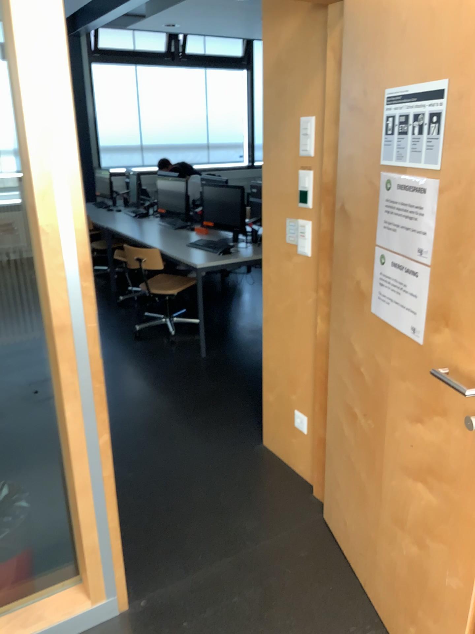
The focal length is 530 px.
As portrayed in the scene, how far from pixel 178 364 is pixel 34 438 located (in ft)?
3.97

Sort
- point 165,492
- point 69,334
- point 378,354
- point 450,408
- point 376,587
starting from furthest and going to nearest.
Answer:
point 165,492 → point 376,587 → point 378,354 → point 69,334 → point 450,408

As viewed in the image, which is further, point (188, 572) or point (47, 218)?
point (188, 572)

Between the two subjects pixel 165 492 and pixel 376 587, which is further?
pixel 165 492

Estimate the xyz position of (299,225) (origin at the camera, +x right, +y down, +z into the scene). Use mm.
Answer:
(272, -366, 2303)

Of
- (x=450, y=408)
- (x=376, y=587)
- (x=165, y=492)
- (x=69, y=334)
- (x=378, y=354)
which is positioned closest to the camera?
(x=450, y=408)

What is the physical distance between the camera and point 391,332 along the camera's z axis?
1.53m

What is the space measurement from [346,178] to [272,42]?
2.69ft

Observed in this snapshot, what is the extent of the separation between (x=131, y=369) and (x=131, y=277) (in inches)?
35.4

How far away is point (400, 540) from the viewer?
1.58m

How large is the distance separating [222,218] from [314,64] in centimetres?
272

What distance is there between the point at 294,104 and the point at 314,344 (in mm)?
974

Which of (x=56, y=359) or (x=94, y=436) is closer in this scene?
(x=56, y=359)

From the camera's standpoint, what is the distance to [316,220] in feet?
6.86

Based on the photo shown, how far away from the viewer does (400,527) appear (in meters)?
1.58

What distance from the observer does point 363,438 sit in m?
1.78

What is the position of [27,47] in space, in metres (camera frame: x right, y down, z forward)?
(-0.50, -0.63, 1.28)

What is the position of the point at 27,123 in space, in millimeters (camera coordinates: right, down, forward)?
(-523, -465, 1328)

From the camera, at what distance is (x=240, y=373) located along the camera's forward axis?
3740 millimetres

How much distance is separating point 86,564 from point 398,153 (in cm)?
161

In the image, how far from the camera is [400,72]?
4.45 feet

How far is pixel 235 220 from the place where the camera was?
15.2 ft

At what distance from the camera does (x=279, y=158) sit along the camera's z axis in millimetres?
2277
